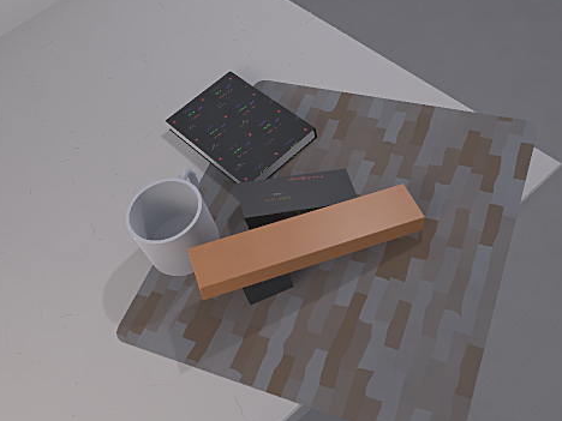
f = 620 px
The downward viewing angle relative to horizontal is 54 degrees.
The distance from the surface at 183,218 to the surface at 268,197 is 11 cm.
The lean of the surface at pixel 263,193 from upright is 74 degrees.
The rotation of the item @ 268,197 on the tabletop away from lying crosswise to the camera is 14 degrees.
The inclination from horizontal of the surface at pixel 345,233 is 10 degrees.
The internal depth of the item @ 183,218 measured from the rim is 7 cm.
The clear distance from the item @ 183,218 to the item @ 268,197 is 4 cm.
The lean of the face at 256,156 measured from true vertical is 90 degrees.
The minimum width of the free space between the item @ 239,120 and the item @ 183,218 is 4 cm.
